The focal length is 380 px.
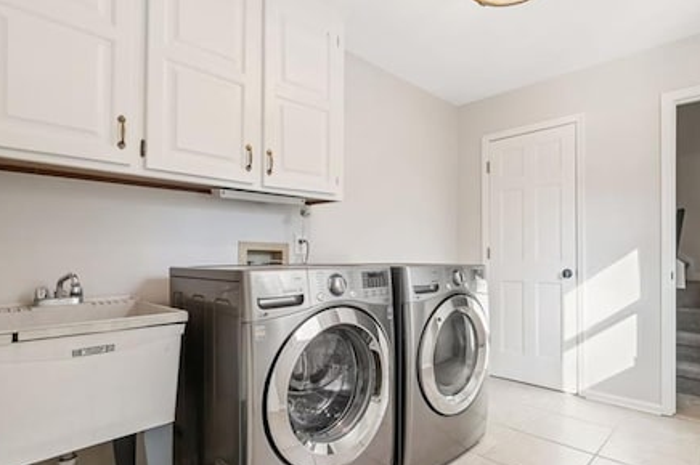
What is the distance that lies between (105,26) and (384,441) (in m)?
1.87

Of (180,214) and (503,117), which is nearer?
(180,214)

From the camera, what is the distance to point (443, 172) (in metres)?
3.43

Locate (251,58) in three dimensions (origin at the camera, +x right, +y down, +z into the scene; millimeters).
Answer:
(-423, -773, 1854)

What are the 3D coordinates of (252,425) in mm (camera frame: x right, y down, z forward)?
(-294, 610, 1194)

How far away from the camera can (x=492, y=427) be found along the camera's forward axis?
2.17 meters

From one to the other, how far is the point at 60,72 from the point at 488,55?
238 cm

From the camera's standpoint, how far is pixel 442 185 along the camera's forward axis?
11.2 ft

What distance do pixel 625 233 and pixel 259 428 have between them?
2.62m

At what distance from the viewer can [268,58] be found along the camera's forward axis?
1.91 meters

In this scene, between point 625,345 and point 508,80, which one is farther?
point 508,80

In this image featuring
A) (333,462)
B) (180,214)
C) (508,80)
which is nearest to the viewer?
(333,462)

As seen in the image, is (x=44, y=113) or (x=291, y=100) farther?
(x=291, y=100)

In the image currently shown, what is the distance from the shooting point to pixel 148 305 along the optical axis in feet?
5.25

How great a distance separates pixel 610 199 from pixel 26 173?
3215 mm

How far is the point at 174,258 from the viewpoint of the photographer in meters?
1.92

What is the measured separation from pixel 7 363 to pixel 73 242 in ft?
2.31

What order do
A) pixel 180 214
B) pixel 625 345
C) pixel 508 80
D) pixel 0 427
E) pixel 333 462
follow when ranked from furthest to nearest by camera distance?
pixel 508 80
pixel 625 345
pixel 180 214
pixel 333 462
pixel 0 427

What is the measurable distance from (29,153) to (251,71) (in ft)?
2.91

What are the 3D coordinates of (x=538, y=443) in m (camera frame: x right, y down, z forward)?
(1.06, 1.19, 1.94)

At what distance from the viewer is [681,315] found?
9.35 ft

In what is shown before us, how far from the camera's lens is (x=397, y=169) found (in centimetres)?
302

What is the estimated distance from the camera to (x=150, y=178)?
5.44ft
